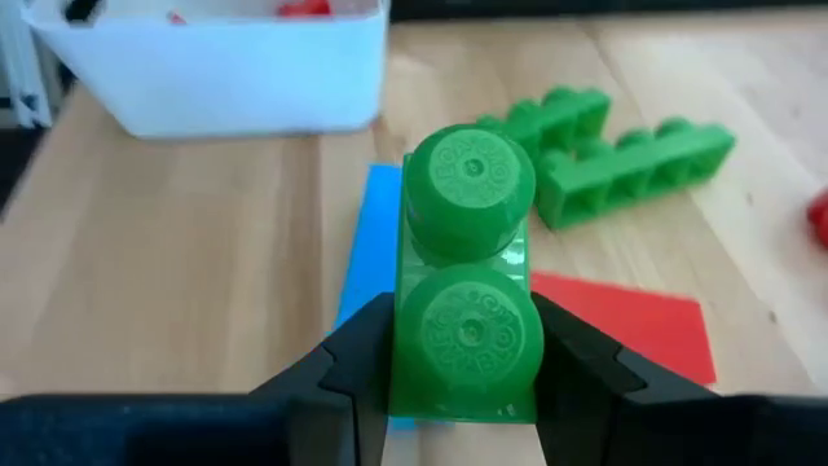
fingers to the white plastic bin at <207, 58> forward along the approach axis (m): 0.15
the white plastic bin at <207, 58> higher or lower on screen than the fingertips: higher
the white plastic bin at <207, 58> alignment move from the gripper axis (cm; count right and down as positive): (-13, -7)
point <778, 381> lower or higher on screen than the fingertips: lower
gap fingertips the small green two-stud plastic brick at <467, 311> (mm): 35
